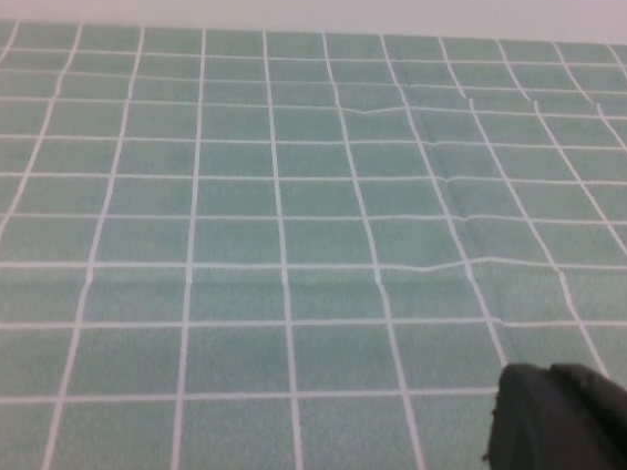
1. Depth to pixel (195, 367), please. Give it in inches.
Approximately 12.9 inches
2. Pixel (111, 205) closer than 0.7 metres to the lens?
Yep
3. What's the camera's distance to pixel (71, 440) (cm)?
Approximately 29.4 centimetres
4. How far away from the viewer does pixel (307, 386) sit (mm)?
Approximately 329 millimetres
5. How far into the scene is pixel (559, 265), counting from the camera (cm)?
Approximately 41.1 centimetres
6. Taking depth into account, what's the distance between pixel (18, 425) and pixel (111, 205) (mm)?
Approximately 156 millimetres
